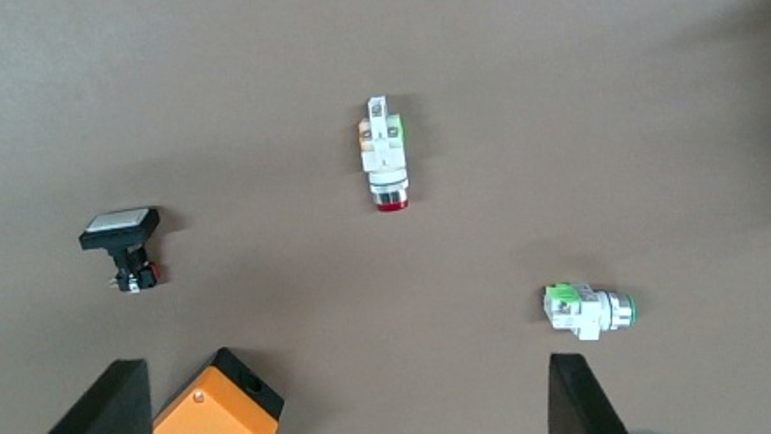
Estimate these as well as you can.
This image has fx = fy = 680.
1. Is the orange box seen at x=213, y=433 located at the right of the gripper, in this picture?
no
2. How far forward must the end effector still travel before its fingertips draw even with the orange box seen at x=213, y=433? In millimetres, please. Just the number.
305
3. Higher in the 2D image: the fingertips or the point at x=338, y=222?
the point at x=338, y=222
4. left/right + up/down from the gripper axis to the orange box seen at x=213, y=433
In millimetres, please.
122 left, 194 down
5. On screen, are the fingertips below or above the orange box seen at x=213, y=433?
above
